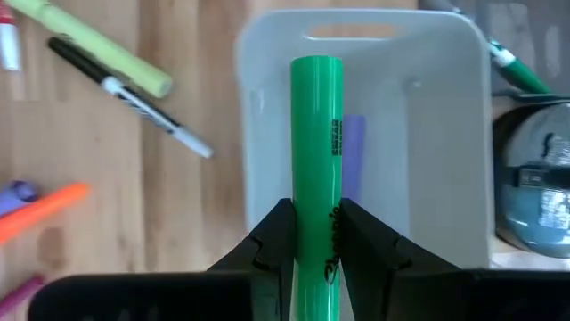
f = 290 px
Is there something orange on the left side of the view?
Yes, there is an orange marker-like object on the left side.
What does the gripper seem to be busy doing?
It seems to be moving markers between the table and a pale bin.
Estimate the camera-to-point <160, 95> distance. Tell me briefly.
About 208 millimeters.
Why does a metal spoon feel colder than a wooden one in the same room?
Metal conducts heat away from your hand faster than wood does, so it feels colder even at the same temperature.
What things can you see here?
I can see several colorful markers, a pale plastic bin, a black gripper and a wooden surface.
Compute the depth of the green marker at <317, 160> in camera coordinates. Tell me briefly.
About 93 millimeters from the camera.
